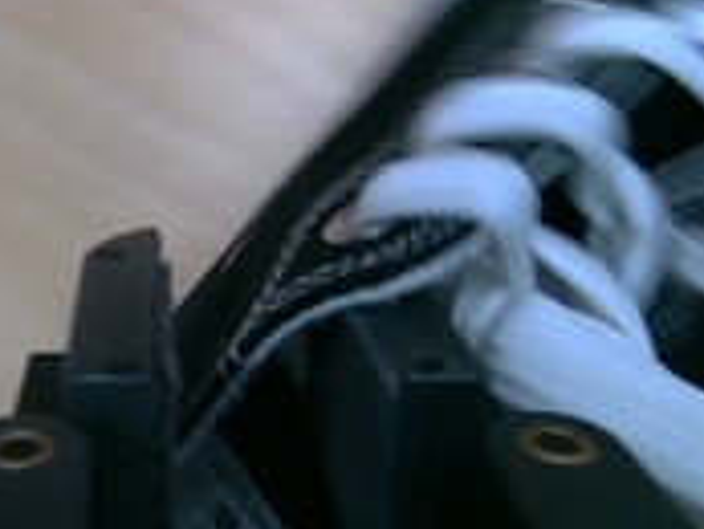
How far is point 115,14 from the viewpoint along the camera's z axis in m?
0.18

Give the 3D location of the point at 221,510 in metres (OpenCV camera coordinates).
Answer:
(-0.015, 0.028, 0.099)

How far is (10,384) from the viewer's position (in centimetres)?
15.9

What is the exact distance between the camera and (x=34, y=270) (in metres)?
0.16

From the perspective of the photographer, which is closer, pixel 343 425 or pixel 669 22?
pixel 343 425

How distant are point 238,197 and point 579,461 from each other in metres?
0.11

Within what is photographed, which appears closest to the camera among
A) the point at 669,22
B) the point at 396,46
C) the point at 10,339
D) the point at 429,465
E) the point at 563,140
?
the point at 429,465

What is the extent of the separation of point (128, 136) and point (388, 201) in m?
0.09

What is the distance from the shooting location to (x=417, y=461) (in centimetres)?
7.9

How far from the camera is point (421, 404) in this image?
0.258ft

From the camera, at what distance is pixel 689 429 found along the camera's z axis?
92 mm

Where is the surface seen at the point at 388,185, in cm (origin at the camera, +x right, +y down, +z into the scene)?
(0.4, -0.9, 10.1)

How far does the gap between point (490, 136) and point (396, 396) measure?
4.8 centimetres

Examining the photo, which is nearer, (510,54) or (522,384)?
(522,384)

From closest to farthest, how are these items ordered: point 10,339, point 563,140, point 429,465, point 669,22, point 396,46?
point 429,465
point 563,140
point 669,22
point 10,339
point 396,46

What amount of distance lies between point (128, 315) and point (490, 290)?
39mm

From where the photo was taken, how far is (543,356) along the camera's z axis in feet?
0.32

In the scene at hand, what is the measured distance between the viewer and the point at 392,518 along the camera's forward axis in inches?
3.15

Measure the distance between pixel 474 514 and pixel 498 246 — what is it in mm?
32

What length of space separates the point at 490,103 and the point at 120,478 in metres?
0.07

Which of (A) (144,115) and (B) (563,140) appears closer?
(B) (563,140)

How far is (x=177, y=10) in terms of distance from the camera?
182mm

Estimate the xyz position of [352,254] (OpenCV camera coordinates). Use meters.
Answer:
(0.000, -0.001, 0.096)
